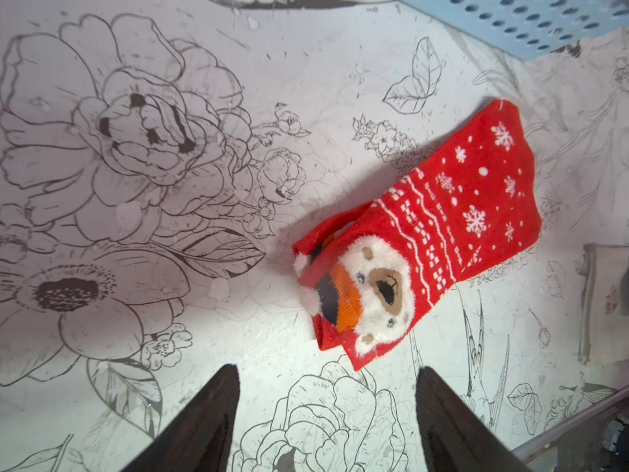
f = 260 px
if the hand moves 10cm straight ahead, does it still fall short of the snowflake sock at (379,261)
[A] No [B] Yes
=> A
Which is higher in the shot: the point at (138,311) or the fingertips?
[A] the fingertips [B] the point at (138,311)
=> B
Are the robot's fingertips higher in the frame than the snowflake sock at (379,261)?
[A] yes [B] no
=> B
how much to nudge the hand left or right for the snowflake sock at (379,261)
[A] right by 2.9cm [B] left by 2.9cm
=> A
